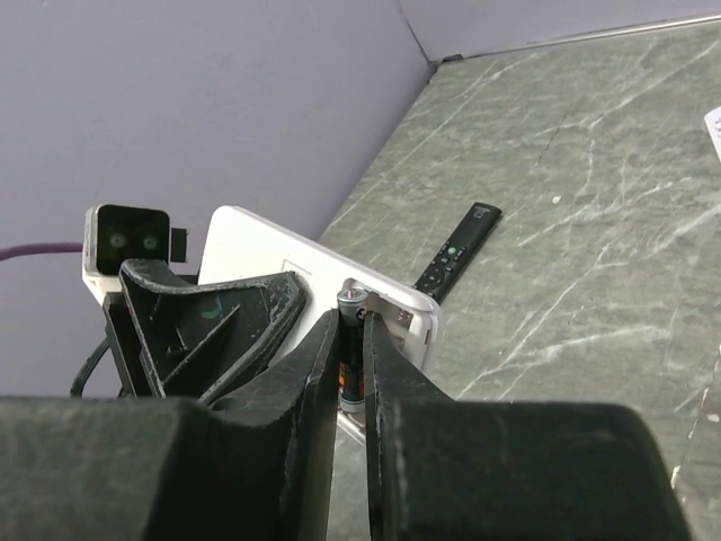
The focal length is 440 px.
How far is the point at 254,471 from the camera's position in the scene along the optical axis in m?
0.05

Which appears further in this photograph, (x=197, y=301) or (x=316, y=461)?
(x=197, y=301)

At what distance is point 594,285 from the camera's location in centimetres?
41.0

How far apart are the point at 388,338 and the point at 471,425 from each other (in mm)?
85

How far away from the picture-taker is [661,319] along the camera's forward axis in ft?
1.19

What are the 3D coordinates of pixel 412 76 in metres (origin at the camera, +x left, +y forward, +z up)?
(-0.082, 0.817, 0.355)

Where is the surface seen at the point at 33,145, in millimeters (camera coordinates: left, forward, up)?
(350, 458, 128)

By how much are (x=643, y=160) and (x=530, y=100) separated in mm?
203

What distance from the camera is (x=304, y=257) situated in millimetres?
173

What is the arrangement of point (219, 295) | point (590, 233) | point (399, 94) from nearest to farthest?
point (219, 295)
point (590, 233)
point (399, 94)

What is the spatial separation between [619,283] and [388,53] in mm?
567

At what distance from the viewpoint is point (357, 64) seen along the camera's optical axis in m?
0.72

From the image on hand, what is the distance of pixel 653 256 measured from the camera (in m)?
0.40

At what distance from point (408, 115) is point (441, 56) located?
0.523 ft

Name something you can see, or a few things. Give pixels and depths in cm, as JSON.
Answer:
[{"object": "white remote control", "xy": [269, 250], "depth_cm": 18.8}, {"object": "dark battery", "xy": [353, 358], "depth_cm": 14.0}, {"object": "black remote", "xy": [459, 250], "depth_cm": 50.6}]

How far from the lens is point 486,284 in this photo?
47.5cm

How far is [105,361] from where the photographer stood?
54.7cm

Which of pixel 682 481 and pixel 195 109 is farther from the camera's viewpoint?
pixel 195 109
